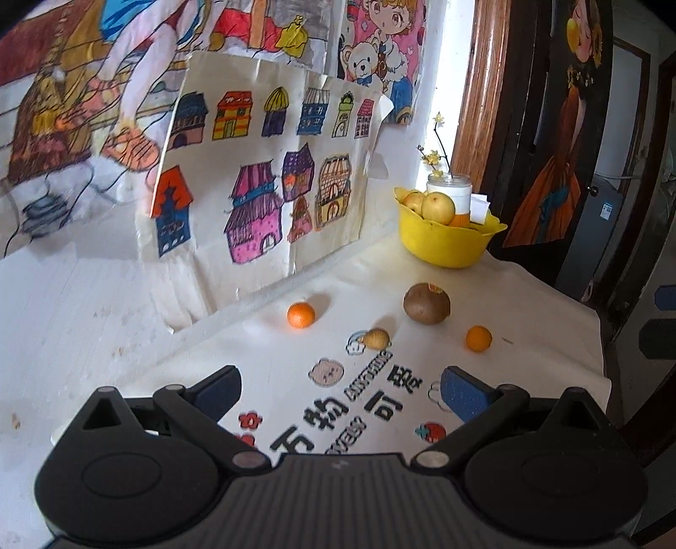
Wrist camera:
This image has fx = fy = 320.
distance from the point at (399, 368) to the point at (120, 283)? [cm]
30.3 cm

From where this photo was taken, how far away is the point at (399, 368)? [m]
0.346 m

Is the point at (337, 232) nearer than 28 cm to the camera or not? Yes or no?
No

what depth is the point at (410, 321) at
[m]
0.418 m

